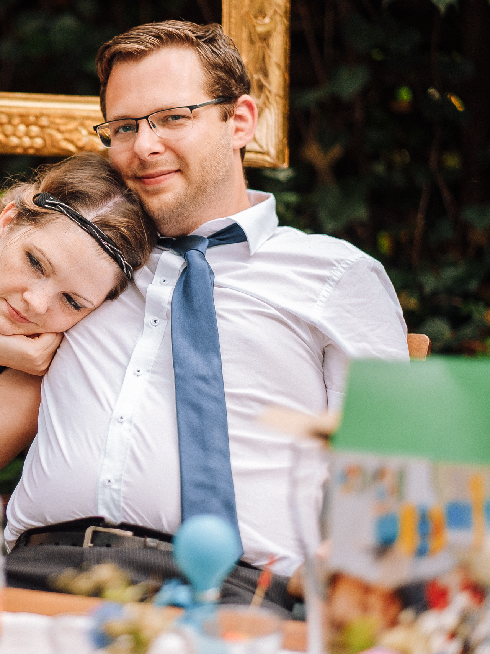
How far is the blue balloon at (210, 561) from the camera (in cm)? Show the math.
Edges: (185, 520), (220, 588)
Actual span ≈ 7.1 cm
Span in pixels = √((220 − 185)² + (588 − 520)²) = 76 px
Focal length ≈ 2280 px
Depth = focal length × actual span / span in pixels = 2280 × 7.1 / 76 = 213.0 cm
